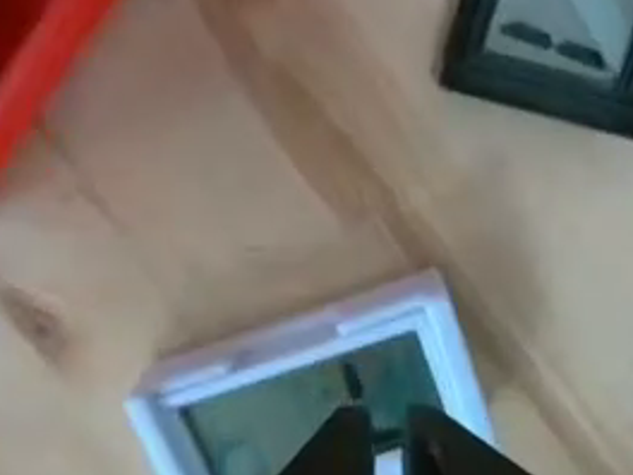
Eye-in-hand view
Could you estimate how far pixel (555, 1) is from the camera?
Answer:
120 mm
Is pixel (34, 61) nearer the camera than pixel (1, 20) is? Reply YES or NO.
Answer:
YES
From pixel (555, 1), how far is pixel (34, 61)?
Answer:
77 mm
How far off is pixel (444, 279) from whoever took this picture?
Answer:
145 mm
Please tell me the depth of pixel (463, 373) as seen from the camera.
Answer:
139 mm
